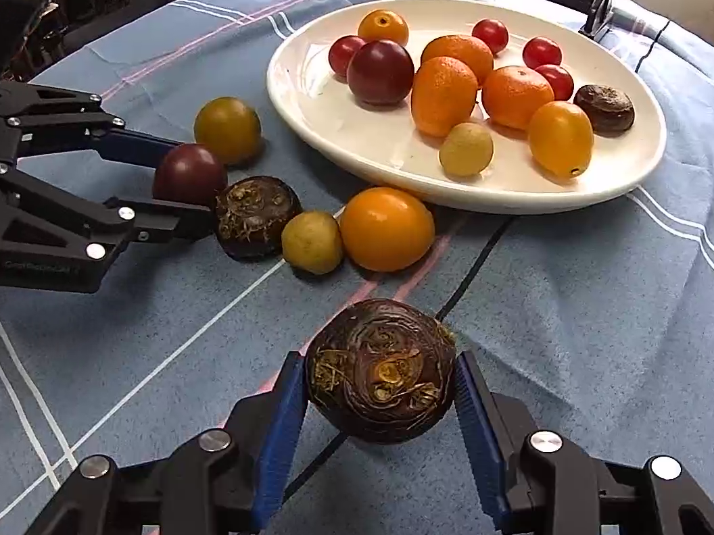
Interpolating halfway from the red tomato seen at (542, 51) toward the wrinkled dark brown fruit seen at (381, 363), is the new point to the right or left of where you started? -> left
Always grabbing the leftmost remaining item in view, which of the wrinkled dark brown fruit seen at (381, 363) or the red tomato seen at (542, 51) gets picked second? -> the red tomato
